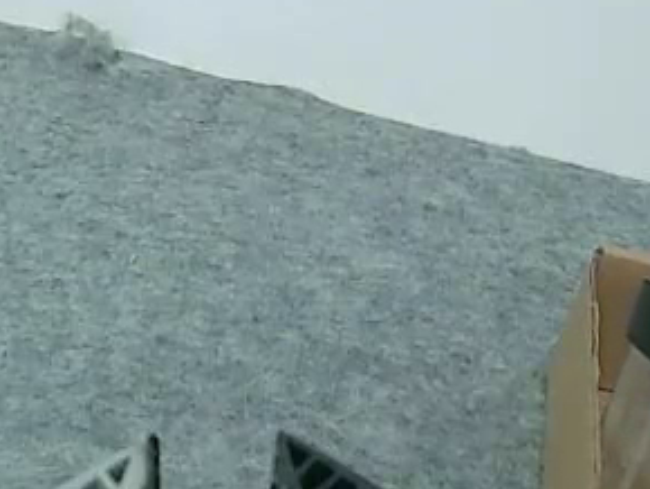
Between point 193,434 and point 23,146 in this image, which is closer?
point 193,434

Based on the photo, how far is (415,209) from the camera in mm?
413

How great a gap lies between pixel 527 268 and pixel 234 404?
144 mm

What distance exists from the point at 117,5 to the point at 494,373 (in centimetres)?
25.6

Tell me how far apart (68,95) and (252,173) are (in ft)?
0.31

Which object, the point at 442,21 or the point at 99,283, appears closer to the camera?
the point at 99,283

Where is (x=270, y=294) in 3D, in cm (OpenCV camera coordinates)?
(-1.9, 1.7, 34.8)

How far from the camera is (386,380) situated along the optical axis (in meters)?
0.32

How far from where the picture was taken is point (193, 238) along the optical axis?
0.37m

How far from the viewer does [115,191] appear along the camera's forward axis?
0.39m

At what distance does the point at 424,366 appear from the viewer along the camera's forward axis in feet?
1.09

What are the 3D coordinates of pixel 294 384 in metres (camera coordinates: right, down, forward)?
(-0.009, 0.044, 0.313)

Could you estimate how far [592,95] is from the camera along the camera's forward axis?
454 mm

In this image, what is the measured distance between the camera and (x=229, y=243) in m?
0.37

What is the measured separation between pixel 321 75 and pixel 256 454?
23.3cm

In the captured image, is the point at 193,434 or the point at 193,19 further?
the point at 193,19

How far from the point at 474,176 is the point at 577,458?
201mm

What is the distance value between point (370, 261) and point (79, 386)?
4.96 inches

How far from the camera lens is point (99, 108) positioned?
0.43 metres

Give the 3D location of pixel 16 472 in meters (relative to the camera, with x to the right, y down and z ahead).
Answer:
(-0.082, 0.061, 0.264)

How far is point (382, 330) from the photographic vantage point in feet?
1.13
